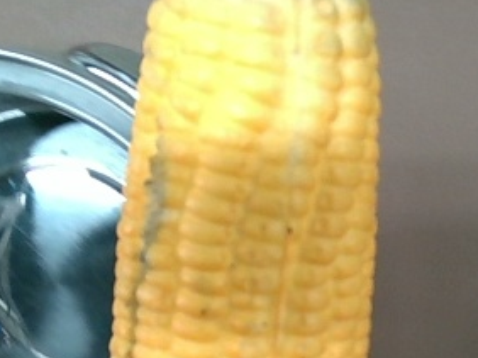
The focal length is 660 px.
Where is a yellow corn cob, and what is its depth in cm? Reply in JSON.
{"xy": [248, 228], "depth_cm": 10.6}
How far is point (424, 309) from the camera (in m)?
0.404
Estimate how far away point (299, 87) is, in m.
0.103
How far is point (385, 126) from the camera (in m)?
0.381
